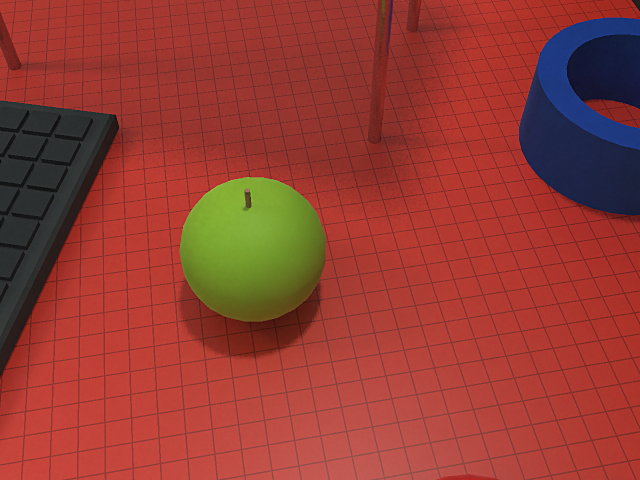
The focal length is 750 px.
1. which is nearer, the surface at (x=49, y=135) or the surface at (x=16, y=319)
(A) the surface at (x=16, y=319) (B) the surface at (x=49, y=135)
A
2. Now find how far the surface at (x=49, y=135) is from the surface at (x=316, y=296).
(A) 0.583 m (B) 0.177 m (C) 1.058 m (D) 0.321 m
B
3. Estimate the camera's range to the surface at (x=316, y=296).
(A) 0.372 m (B) 0.195 m
A
4. Hey, which is nearer the camera, the surface at (x=1, y=146) or the surface at (x=219, y=286)?
(A) the surface at (x=219, y=286) (B) the surface at (x=1, y=146)
A
5. Please tell me the depth of the surface at (x=579, y=190) as seen from the camera.
(A) 0.863 m (B) 3.968 m (C) 1.850 m (D) 0.402 m
D
6. Estimate the distance from the camera to the surface at (x=577, y=50).
(A) 0.646 m (B) 0.268 m (C) 0.417 m (D) 0.173 m
C
7. How distant is the surface at (x=579, y=190) from the surface at (x=577, y=50)?
(A) 0.037 m (B) 0.080 m
B
